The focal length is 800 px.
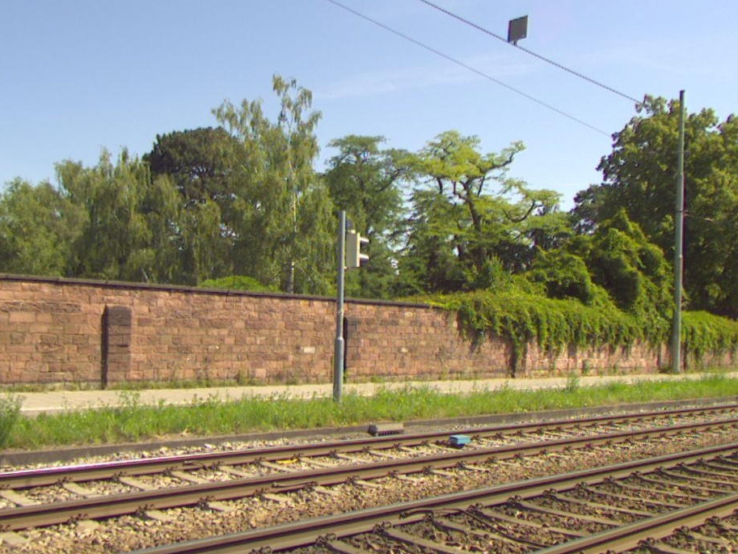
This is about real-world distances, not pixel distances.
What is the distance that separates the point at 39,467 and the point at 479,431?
7.15 metres

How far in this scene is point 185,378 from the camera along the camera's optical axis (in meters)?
16.6

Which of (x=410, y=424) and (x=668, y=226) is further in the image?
(x=668, y=226)

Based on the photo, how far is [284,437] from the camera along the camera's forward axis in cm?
1066

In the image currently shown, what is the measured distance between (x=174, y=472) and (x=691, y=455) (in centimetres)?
677

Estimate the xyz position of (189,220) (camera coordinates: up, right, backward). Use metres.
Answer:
(3.06, -9.99, -43.99)

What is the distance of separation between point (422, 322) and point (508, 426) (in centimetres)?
939

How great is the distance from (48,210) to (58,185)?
17.8ft

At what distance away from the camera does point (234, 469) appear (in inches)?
341

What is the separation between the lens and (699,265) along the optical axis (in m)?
51.8

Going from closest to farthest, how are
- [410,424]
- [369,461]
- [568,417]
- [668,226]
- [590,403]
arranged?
[369,461] → [410,424] → [568,417] → [590,403] → [668,226]

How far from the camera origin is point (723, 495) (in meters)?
8.53

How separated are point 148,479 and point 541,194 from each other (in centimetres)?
4071

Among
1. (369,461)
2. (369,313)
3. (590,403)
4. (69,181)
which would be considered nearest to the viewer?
(369,461)

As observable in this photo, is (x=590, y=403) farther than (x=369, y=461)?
Yes

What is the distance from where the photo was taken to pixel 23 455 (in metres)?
7.94

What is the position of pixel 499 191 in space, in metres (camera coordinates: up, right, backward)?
(4.62, 7.20, -48.04)

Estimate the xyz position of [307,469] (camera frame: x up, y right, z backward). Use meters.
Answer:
(-1.85, -0.61, -7.91)

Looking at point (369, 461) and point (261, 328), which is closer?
point (369, 461)

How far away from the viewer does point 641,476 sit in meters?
9.62

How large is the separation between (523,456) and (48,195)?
5899cm

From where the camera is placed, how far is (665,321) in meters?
35.3

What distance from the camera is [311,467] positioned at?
801 cm
